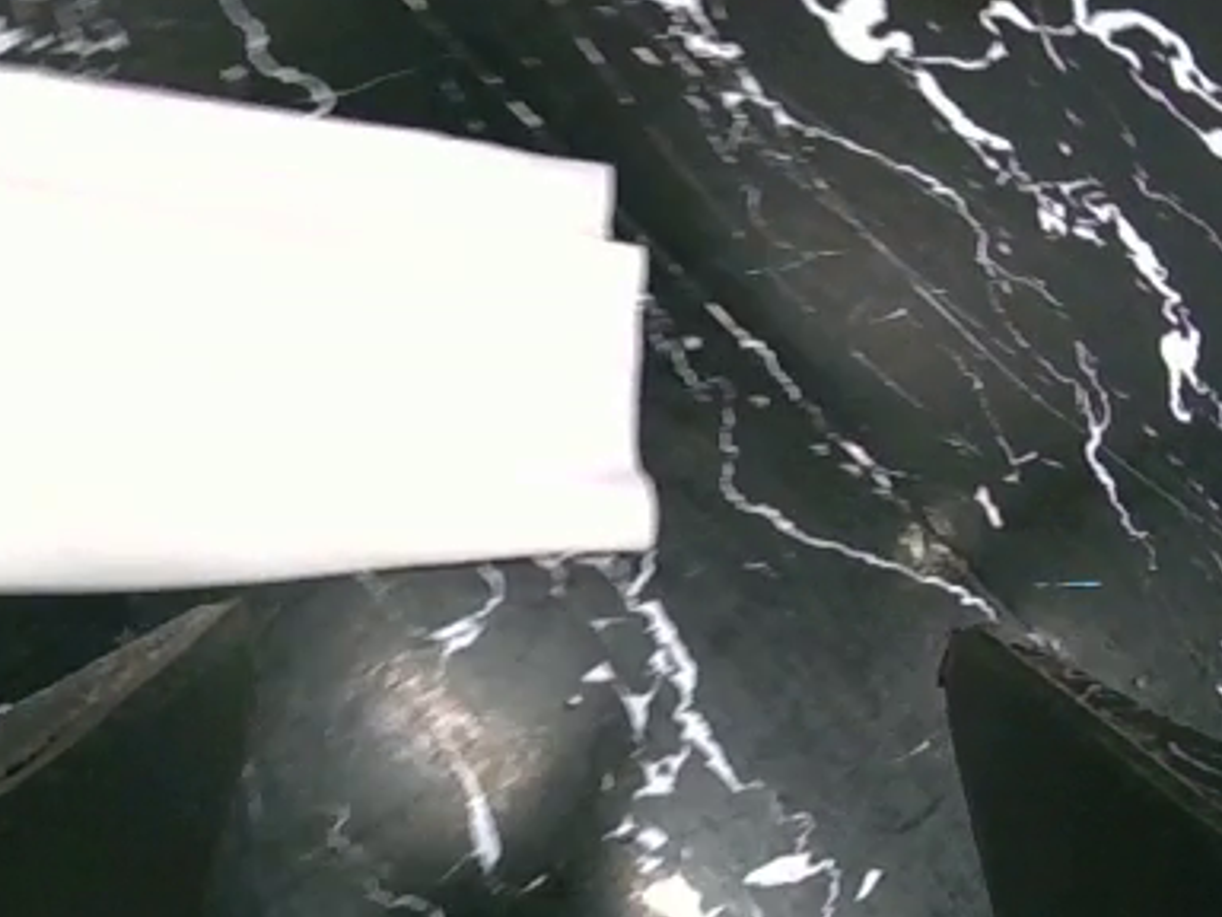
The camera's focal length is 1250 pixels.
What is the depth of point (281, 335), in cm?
21.5
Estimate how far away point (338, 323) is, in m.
0.219
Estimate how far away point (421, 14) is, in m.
0.240
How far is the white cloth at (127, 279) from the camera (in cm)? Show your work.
True size ~ 8.8 cm
Edge pixels: (127, 87), (127, 587)
Size in pixels = 587 - 87 = 500 px
Depth = focal length * true size / size in pixels = 1250 * 8.8 / 500 = 22.0 cm
